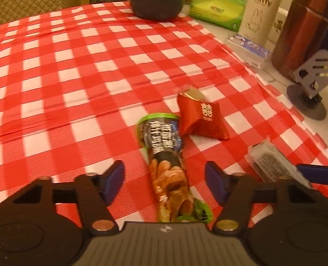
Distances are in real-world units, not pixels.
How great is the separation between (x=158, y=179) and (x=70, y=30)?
1.122 ft

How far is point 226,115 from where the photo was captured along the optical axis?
252 millimetres

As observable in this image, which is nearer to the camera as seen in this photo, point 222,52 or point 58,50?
point 58,50

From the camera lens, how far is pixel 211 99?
266 mm

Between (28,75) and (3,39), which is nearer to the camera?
(28,75)

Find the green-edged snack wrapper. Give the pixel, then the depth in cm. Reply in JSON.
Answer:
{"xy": [169, 168], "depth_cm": 16.3}

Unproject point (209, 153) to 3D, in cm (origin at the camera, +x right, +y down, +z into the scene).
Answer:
(4.7, 2.1, 21.4)

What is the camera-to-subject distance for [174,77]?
28.3cm

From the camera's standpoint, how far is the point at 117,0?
109.2cm

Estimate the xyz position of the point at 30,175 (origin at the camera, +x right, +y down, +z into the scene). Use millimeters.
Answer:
(-123, 42, 166)

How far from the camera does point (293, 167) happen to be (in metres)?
0.176

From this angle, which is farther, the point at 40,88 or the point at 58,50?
the point at 58,50

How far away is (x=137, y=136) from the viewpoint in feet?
0.701

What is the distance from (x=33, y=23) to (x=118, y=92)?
0.320 metres

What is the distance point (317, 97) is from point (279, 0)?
20.4cm

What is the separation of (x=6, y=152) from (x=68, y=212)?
0.096 meters

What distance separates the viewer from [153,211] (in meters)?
0.169

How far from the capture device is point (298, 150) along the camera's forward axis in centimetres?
23.1
